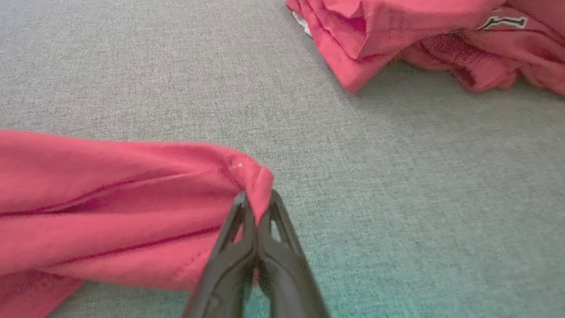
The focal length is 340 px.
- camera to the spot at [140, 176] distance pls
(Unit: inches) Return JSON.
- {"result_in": 4}
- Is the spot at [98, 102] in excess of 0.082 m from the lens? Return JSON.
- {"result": true}
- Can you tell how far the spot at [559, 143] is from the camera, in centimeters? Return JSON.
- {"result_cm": 17}
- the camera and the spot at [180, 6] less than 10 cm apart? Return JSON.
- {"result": false}
